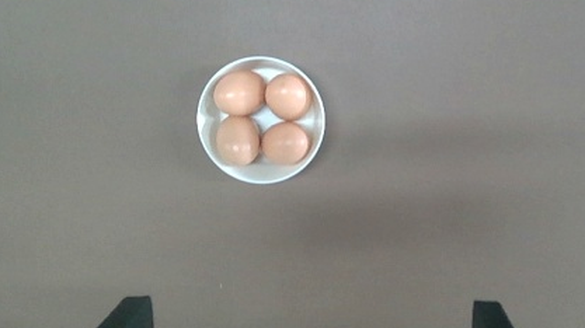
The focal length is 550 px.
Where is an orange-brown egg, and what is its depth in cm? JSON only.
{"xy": [236, 133], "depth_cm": 50.6}
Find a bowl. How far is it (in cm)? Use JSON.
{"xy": [261, 170], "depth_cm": 52.2}
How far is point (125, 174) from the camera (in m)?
0.56
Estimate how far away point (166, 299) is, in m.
0.57
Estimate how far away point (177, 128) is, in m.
0.55
